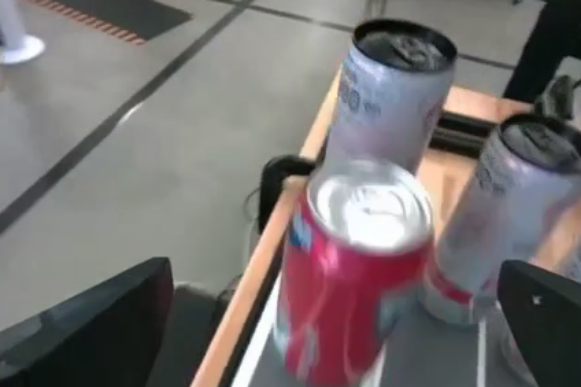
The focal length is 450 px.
Which horizontal direction in the frame should the gripper slide to get away from the grey-and-red slim can located at (398, 66)?
A: left
B: right
Answer: A
Does the red can located at (358, 244) show up to the right of the hand in the frame?
A: No
B: Yes
Answer: B
From the red can located at (358, 244), is the grey-and-red slim can located at (398, 66) down or up in the frame?
A: up
B: down
Answer: A
Is the gripper's fingertip position short of the red can located at (358, 244) after moving 2.4 centimeters forward?
A: Yes
B: No
Answer: A
